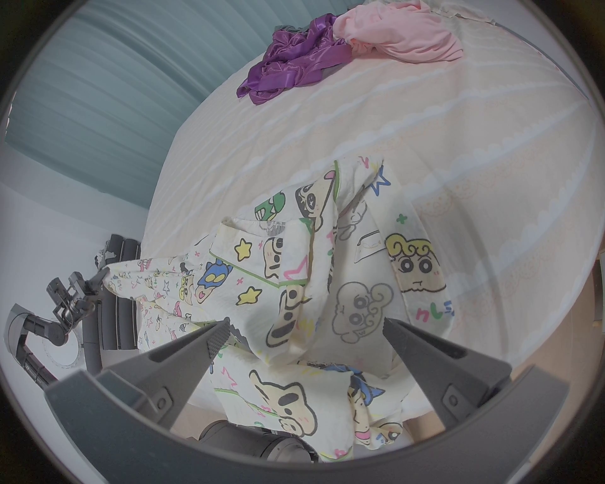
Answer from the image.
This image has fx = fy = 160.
For this image, determine the depth of the point at <267, 115>. Use a full sentence. The range from the camera to the point at <267, 115> is 24.7 cm.
Which is closer: the point at <187, 265>, the point at <300, 247>? Use a full sentence. Of the point at <187, 265> and the point at <300, 247>, the lower depth value goes to the point at <300, 247>.
Which object, the point at <274, 231> or the point at <273, 166>, has more distance to the camera? Use a full sentence. Measured from the camera, the farther of the point at <274, 231> and the point at <273, 166> is the point at <273, 166>.
Find the real distance, not the image one, between the point at <300, 247> and the point at <187, 265>. Use a full sentence. A string stretched from the point at <300, 247> to the point at <187, 265> would measure 19.5 cm.
